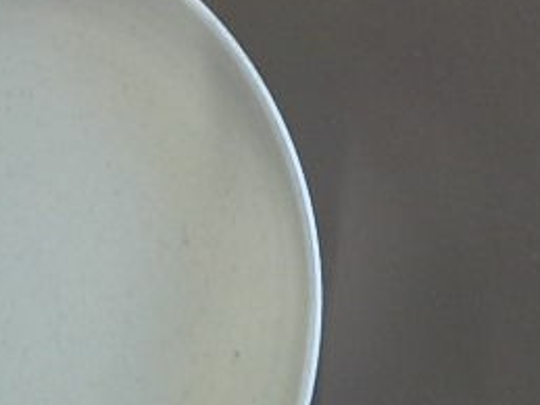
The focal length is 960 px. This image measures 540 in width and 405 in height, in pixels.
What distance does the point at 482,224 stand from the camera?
0.832 feet

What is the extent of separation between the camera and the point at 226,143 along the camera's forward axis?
0.882 feet

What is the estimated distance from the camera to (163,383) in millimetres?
282

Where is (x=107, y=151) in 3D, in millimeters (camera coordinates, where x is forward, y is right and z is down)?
(281, -45, -15)

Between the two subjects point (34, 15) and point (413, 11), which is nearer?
point (413, 11)

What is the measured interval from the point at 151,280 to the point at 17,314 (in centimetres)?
4.2

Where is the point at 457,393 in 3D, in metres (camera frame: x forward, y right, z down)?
(0.261, 0.050, 0.051)

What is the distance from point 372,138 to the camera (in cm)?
26.0

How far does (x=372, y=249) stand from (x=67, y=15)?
0.108m

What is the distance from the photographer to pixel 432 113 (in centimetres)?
25.5

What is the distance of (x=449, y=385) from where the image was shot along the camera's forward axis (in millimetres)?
261

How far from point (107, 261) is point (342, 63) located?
0.088 meters

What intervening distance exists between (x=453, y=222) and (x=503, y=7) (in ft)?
0.193

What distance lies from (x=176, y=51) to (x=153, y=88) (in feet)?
0.043

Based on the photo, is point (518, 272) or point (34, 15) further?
point (34, 15)

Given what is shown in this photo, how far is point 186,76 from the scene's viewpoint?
27.0cm

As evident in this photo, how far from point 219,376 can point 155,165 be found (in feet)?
0.199

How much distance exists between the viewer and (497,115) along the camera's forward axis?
0.818ft

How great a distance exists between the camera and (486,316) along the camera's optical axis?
0.256 metres

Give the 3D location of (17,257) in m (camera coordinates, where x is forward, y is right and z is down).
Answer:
(0.293, -0.071, 0.015)
